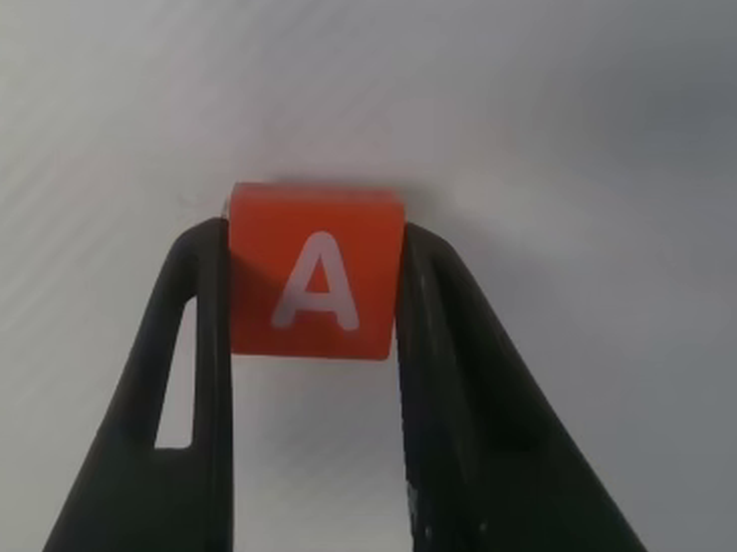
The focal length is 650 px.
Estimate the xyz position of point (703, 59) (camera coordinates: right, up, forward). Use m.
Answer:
(0.066, 0.043, 0.142)

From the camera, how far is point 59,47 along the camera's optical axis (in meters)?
0.12

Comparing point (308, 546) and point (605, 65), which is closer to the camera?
point (605, 65)

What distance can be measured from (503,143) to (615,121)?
23 mm

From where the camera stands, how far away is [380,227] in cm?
11.5

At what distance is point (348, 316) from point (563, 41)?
2.77 inches

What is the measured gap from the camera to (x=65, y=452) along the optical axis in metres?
0.15

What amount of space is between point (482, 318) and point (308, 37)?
66mm

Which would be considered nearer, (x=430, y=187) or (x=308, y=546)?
(x=430, y=187)

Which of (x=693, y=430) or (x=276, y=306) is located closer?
(x=276, y=306)

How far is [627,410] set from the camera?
167 millimetres

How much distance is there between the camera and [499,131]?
0.461 feet

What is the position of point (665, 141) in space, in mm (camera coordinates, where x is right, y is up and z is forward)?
(60, 28, 147)

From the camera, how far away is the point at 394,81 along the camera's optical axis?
0.440 feet

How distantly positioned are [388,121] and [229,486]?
8.5cm

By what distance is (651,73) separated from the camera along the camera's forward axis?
0.14 metres

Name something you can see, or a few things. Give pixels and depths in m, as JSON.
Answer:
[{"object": "block", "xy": [316, 278], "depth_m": 0.116}]

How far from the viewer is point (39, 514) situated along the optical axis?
153 millimetres
